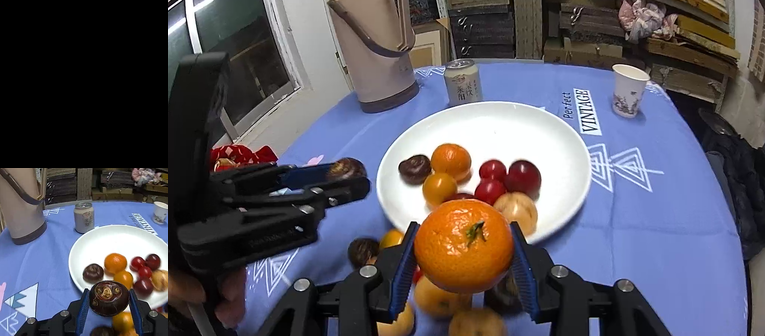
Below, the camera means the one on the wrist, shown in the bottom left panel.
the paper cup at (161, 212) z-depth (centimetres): 36.1
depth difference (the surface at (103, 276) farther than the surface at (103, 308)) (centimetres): 12.8
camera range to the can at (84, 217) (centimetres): 33.6
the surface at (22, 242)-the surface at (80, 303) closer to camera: surface at (80, 303)
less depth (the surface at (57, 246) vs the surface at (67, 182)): surface at (57, 246)
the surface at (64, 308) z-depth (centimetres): 20.1
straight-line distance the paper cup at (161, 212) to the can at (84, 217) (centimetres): 30.2
